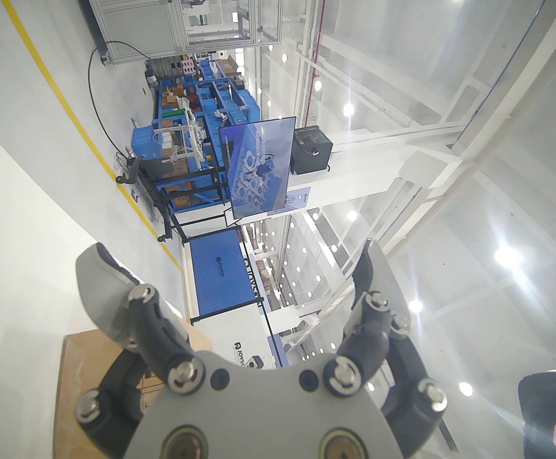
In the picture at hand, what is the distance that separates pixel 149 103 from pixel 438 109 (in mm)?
5434

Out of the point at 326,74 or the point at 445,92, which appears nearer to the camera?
the point at 445,92

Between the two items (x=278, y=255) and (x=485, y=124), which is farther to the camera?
(x=278, y=255)

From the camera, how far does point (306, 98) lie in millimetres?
5269

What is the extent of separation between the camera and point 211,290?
3.389 metres

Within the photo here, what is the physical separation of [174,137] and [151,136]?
0.962m

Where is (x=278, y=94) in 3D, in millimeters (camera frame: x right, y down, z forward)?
(366, -4004, 5921)

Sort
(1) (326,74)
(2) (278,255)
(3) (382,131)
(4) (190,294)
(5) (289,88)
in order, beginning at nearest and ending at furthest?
(4) (190,294)
(3) (382,131)
(1) (326,74)
(5) (289,88)
(2) (278,255)

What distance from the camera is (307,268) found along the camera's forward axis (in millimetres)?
7386

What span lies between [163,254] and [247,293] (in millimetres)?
1409

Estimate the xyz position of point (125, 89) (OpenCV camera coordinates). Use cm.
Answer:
(-186.6, -190.1, 261.8)

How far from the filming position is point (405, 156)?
12.528ft

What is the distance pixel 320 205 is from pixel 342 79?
302.1 centimetres

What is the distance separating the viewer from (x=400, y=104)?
408.2cm

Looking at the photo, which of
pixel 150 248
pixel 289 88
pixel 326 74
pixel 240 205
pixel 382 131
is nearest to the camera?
pixel 150 248

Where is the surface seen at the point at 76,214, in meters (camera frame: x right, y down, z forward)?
(-1.210, -0.122, 1.271)

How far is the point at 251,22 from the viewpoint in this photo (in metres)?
2.249

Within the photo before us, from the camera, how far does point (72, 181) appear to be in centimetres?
129.0

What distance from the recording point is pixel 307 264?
7372mm

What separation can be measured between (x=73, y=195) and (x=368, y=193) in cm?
440.1

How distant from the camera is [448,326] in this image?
4.250m

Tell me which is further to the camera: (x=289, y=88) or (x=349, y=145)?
(x=289, y=88)

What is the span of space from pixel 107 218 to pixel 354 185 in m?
3.756
